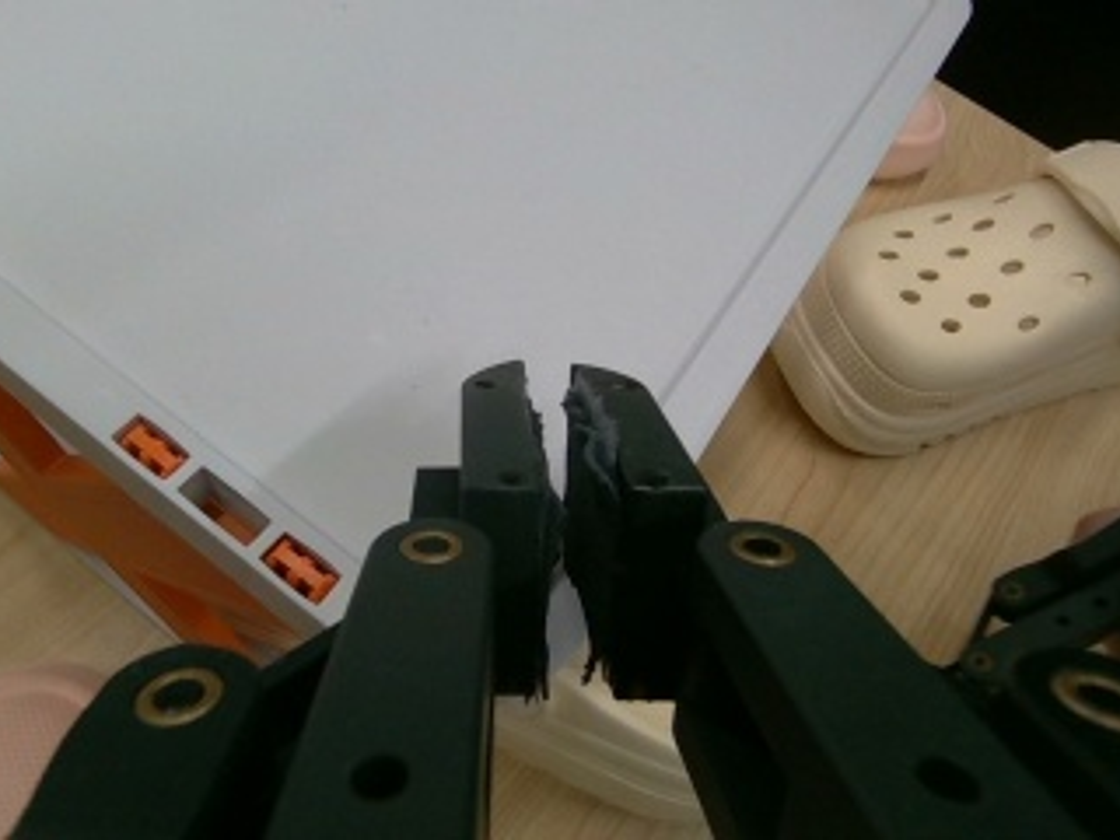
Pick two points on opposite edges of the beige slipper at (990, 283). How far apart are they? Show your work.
Physical size ≈ 10.0 cm
Opposite edges: (962, 201), (1032, 402)
Size in the image = √((1032 − 962)² + (402 − 201)²) = 213 px
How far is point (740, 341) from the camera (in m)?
0.131
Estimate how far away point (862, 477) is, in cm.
33.3
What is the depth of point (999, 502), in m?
0.340
